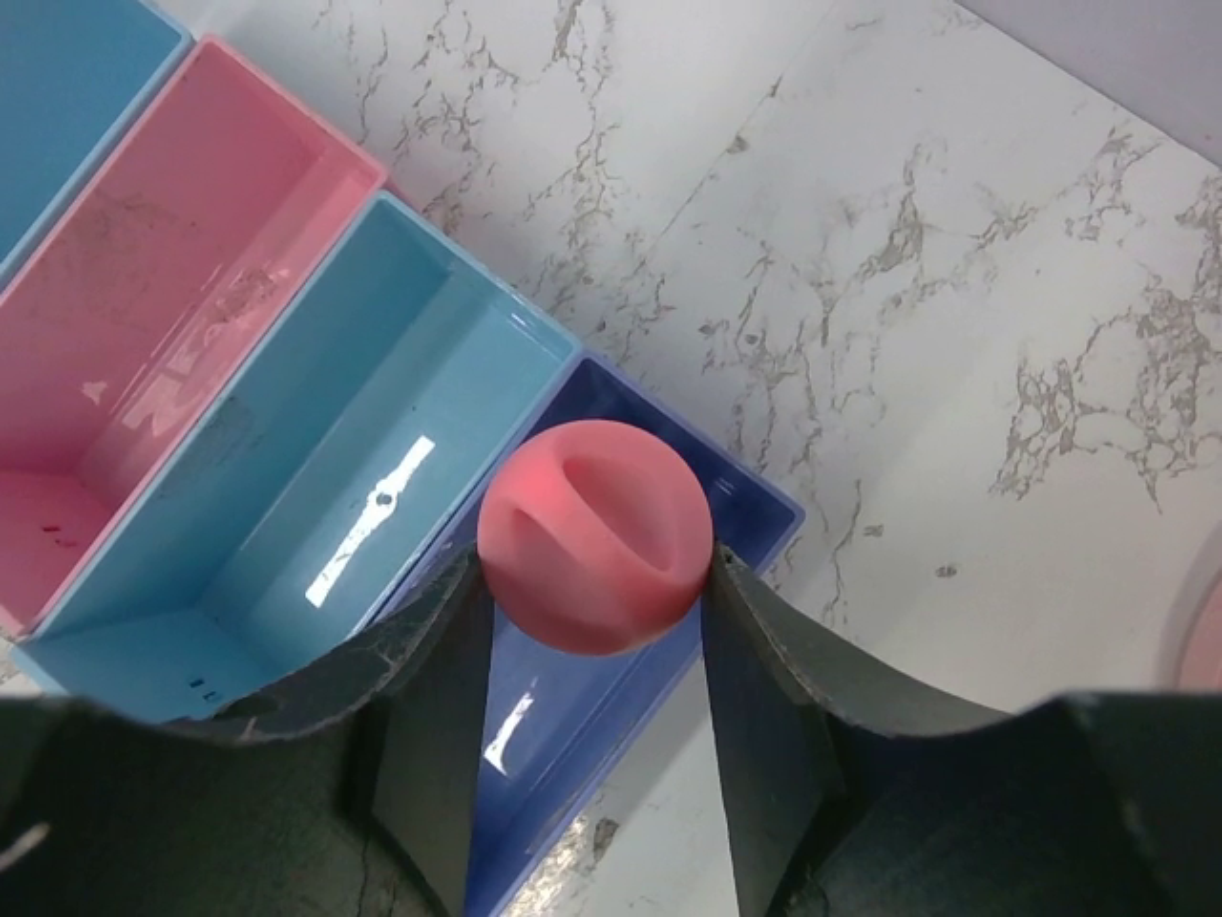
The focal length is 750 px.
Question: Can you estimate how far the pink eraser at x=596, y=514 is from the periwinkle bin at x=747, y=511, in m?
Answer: 0.108 m.

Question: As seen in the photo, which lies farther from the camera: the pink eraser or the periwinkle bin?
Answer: The periwinkle bin.

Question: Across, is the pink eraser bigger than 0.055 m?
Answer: Nope.

